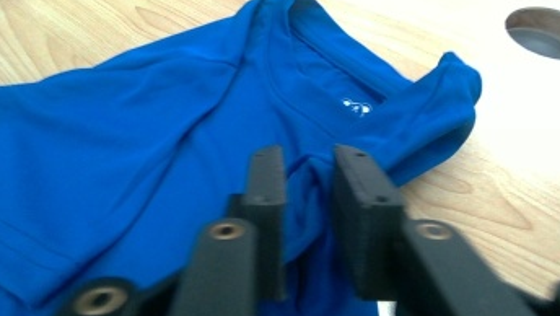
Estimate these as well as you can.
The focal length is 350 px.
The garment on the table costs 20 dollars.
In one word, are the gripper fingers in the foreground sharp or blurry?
Blurry
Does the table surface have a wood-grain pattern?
Yes, it does.
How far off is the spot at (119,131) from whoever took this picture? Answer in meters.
0.176
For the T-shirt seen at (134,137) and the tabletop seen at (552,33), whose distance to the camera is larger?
tabletop
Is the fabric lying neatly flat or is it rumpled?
The fabric is rumpled, with several folds and creases.
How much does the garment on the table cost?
The garment costs 20 dollars.
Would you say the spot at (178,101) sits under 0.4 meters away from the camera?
Yes
